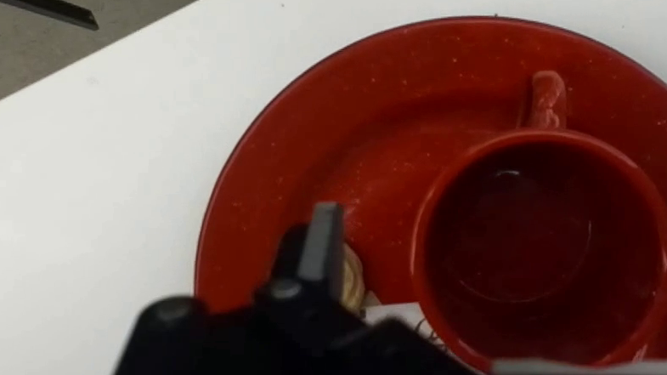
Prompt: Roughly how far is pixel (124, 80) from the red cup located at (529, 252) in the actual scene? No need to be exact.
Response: The distance separating pixel (124, 80) and the red cup located at (529, 252) is roughly 223 mm.

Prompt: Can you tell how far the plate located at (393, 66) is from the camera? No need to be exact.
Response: The plate located at (393, 66) is at a depth of 285 mm.

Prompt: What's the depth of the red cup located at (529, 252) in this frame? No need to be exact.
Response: From the look of it, the red cup located at (529, 252) is 293 mm from the camera.

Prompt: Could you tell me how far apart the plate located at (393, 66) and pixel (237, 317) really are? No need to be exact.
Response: Taking depth into account, the plate located at (393, 66) and pixel (237, 317) are 191 mm apart.

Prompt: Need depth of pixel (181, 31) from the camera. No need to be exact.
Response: Looking through the camera, pixel (181, 31) is about 323 mm away.

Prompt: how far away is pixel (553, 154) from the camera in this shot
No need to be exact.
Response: The range from the camera to pixel (553, 154) is 253 mm.

